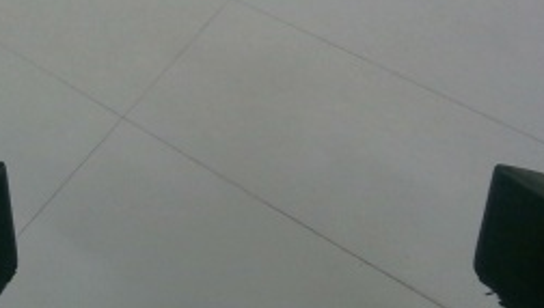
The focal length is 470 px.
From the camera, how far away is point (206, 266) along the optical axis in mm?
185

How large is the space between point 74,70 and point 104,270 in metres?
0.104

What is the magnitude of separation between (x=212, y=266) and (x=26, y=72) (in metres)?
0.134

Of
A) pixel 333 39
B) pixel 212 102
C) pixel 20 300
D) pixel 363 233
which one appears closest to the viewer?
pixel 20 300

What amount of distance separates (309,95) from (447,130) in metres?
0.064

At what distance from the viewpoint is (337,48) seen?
245 millimetres

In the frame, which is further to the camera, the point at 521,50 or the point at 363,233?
the point at 521,50

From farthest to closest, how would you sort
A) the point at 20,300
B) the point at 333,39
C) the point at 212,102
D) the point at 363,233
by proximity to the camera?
the point at 333,39 > the point at 212,102 > the point at 363,233 > the point at 20,300

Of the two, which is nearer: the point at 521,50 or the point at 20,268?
the point at 20,268

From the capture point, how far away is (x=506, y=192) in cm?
8.9

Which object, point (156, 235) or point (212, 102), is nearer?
point (156, 235)

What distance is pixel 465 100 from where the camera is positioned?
0.778ft

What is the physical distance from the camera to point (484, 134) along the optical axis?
0.229 m

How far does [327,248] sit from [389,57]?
4.21 inches

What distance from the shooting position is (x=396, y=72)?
241mm

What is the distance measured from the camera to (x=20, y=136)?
0.202 m

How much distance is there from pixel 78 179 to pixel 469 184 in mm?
169

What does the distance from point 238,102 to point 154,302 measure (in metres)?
0.099

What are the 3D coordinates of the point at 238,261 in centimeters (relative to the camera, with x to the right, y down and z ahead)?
(-1.4, 4.3, 18.8)

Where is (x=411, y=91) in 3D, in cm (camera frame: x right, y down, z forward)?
(6.5, -3.0, 23.6)

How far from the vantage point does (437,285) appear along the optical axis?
19.3 centimetres

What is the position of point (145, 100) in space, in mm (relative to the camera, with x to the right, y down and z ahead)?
(-61, -26, 219)

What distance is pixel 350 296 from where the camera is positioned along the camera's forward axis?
187 mm
